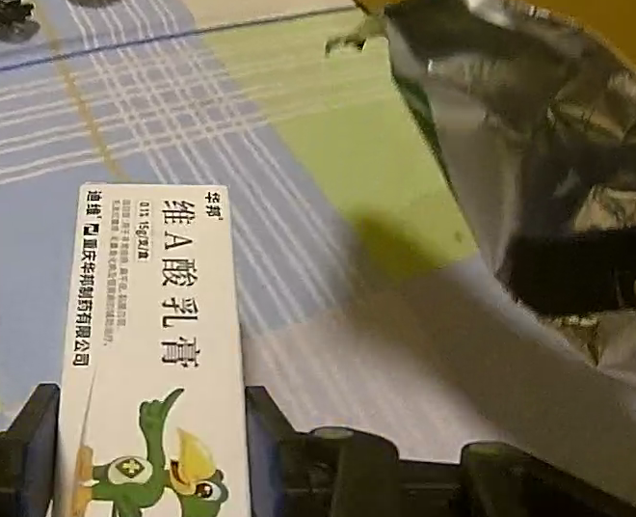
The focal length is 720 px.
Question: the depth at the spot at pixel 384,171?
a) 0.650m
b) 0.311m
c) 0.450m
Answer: b)

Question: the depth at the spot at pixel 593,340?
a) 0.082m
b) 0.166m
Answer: b)

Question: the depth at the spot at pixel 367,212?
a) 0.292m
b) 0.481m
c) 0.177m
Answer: a)

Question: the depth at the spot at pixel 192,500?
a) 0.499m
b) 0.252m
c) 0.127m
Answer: c)

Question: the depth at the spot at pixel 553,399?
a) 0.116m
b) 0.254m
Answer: b)

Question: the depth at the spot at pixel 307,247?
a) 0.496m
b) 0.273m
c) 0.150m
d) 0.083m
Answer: b)

